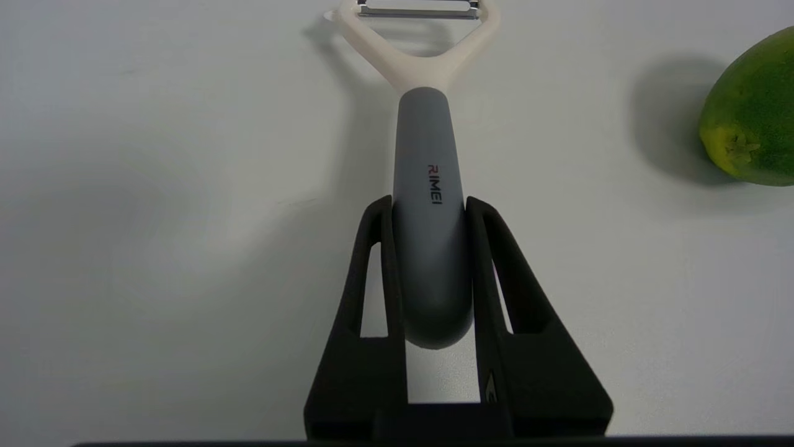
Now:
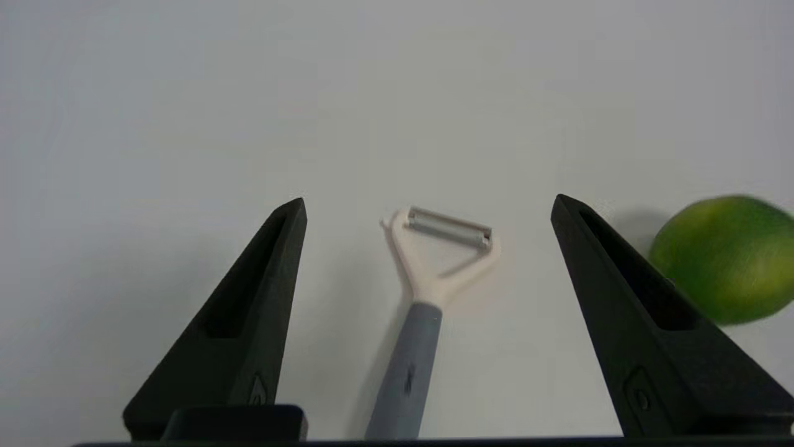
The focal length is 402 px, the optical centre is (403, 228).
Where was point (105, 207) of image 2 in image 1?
out of view
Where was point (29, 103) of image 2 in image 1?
out of view
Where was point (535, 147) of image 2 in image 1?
out of view
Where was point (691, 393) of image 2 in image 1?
on the gripper
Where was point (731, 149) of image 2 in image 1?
out of view
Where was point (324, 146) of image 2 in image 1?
out of view
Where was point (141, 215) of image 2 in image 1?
out of view
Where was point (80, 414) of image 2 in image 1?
out of view
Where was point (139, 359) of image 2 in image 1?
[27, 178]
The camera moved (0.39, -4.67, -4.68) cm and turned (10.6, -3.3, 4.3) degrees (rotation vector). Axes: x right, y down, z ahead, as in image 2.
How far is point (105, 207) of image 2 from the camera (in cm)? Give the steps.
Same point in image 1: out of view, so can't triangulate
Depth by eye ≈ 23.6 cm
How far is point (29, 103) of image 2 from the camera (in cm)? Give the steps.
Same point in image 1: out of view, so can't triangulate
Depth by eye ≈ 26.5 cm
